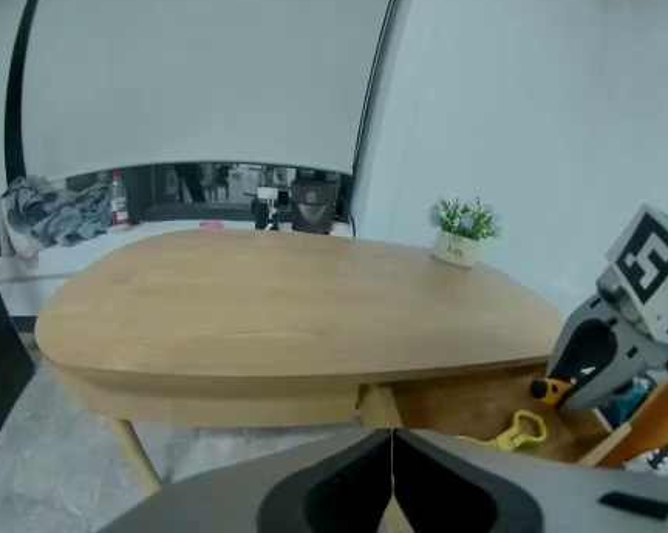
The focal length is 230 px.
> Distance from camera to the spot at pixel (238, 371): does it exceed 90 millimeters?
yep
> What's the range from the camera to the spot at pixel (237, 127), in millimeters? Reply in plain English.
Looking through the camera, the spot at pixel (237, 127) is about 777 millimeters away.
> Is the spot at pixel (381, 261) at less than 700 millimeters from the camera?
yep
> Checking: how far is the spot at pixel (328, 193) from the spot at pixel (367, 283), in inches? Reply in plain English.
The estimated distance from the spot at pixel (367, 283) to the spot at pixel (328, 193) is 23.5 inches.
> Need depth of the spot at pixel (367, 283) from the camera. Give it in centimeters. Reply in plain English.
Relative to the camera, the spot at pixel (367, 283) sits at a depth of 37.9 centimeters.
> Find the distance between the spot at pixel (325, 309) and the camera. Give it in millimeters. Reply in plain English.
The depth of the spot at pixel (325, 309) is 291 millimeters.
